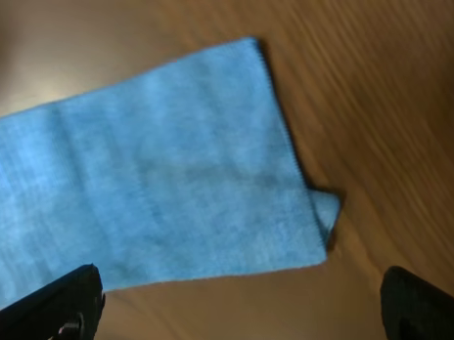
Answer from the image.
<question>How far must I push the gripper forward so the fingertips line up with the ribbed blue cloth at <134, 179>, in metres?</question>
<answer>0.167 metres in the pointing direction.</answer>
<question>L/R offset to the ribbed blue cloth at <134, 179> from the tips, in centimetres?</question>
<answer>8.7 centimetres left, more or less.</answer>
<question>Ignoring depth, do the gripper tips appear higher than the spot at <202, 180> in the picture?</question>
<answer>No.</answer>
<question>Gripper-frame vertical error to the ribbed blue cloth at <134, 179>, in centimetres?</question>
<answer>Shift 4.3 centimetres down.</answer>
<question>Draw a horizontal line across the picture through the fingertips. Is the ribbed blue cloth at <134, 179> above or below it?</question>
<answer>In the picture, the ribbed blue cloth at <134, 179> is above the fingertips.</answer>
